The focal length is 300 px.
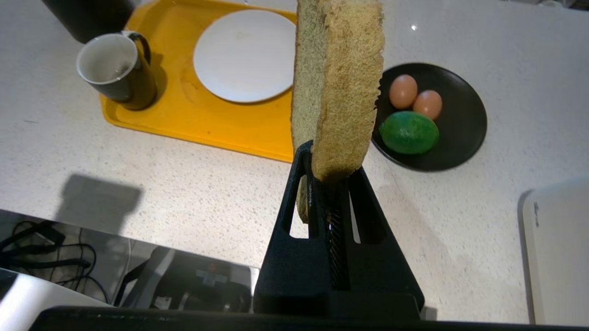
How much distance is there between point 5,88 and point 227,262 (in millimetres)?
536

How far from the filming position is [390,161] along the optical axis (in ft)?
1.595

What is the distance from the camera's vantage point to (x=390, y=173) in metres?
0.479

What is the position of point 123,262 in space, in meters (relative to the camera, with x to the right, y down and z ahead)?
(-0.742, 0.417, 1.251)

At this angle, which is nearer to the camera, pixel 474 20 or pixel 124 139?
pixel 124 139

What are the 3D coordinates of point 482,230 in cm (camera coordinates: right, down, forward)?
(28.4, 9.9, 44.7)

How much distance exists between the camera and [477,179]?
1.555 feet

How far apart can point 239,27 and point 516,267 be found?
0.614 meters

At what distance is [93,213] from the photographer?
1.522ft

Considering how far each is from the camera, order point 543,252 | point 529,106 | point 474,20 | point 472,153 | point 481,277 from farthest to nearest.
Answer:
point 474,20 → point 529,106 → point 472,153 → point 481,277 → point 543,252

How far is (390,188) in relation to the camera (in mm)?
470

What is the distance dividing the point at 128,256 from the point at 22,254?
0.456 m

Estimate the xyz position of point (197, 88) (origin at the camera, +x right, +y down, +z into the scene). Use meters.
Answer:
(-0.180, -0.139, 0.537)

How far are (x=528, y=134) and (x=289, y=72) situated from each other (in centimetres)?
42.5

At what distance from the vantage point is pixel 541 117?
510 mm

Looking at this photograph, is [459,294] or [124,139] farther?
[124,139]

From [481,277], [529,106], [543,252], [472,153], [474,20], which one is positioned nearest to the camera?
[543,252]

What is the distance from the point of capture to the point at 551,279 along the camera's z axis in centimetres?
37.1

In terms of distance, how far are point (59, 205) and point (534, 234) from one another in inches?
28.21

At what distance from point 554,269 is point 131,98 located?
0.654 metres

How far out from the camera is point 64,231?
4.233 ft

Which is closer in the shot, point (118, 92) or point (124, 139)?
point (118, 92)

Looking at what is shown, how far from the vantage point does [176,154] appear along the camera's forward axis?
0.496m
